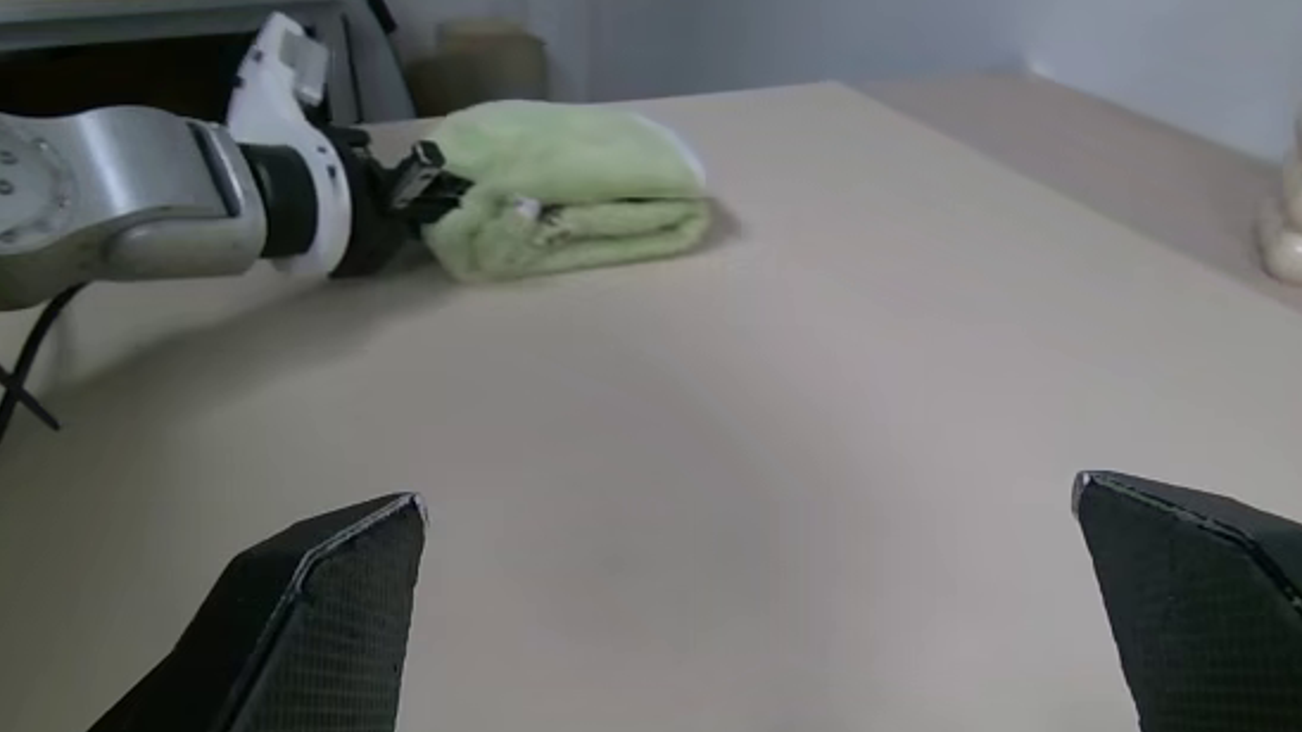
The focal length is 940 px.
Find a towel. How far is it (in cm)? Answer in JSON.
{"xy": [583, 188], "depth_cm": 45.7}
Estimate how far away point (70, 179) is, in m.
0.320
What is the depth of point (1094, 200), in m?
0.566
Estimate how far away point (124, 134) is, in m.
0.333
